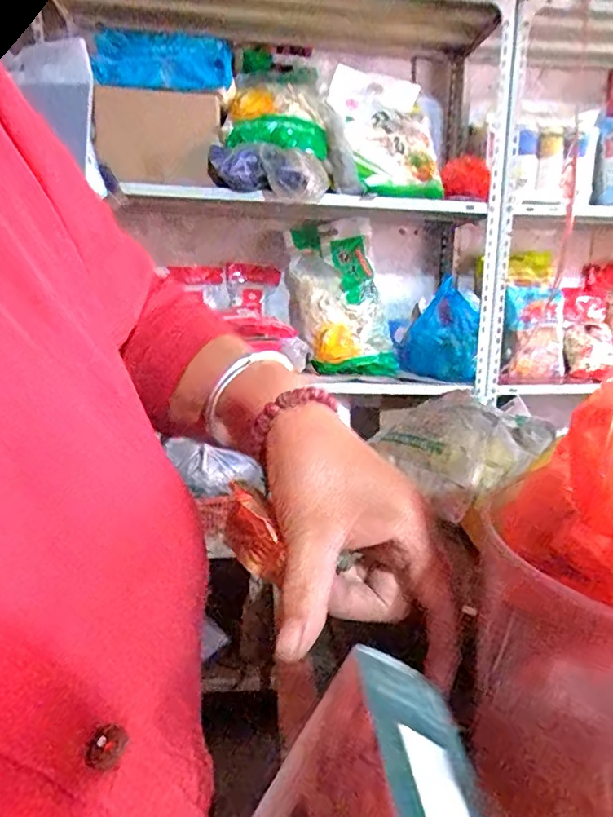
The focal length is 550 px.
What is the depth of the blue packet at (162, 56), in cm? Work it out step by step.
Edge pixels: (91, 56), (233, 65)
True span: about 29.6 cm
Apparent span = sqrt((233 - 91)^2 + (65 - 56)^2) = 142 px
Distance from the camera = focal length * true span / apparent span = 550 * 29.6 / 142 = 114.6 cm
